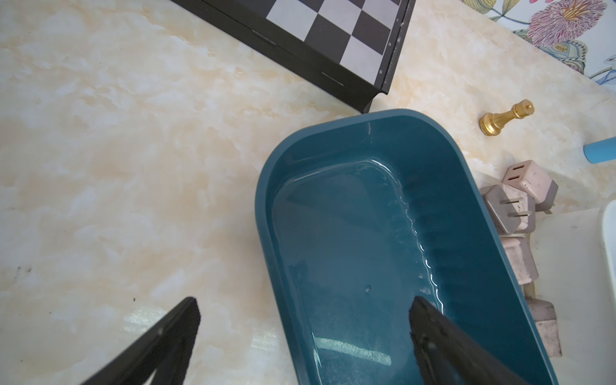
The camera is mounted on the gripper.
Compared with the jaws, the blue storage box at [377, 230] is off to the right.
Depth-wise, along the approach, the blue storage box at [377, 230] lies in front of the fingers by four inches.
